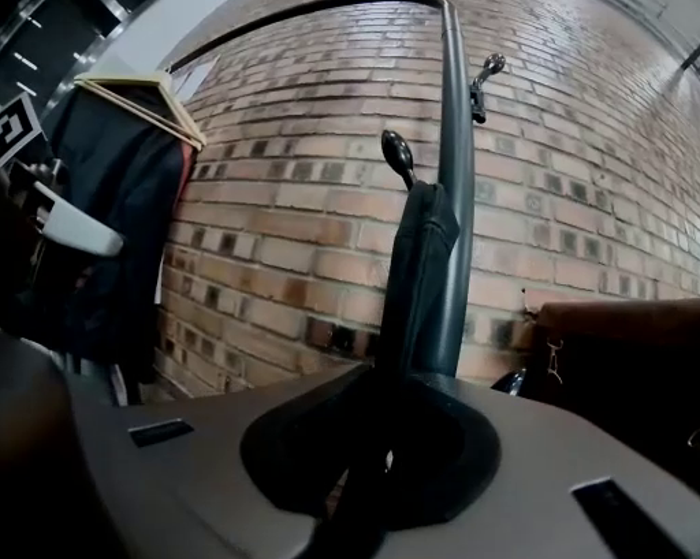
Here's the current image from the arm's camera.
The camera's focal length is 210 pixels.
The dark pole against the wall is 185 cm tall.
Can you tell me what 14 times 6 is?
14 times 6 is 84.
Please tell me the depth of the point at pixel (421,274) as seen from the camera. In cm, please.
9.5 centimetres.
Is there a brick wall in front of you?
Yes, a brick wall fills much of the background.
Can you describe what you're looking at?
I see a dark pole with knobbed hooks against a brick wall, dark clothing on a hanger to the left, and a black item hanging from one of the hooks.
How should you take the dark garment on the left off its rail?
Grip the hanger firmly and lift it up off the rail so the garment doesn't slip off.
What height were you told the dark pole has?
185 cm
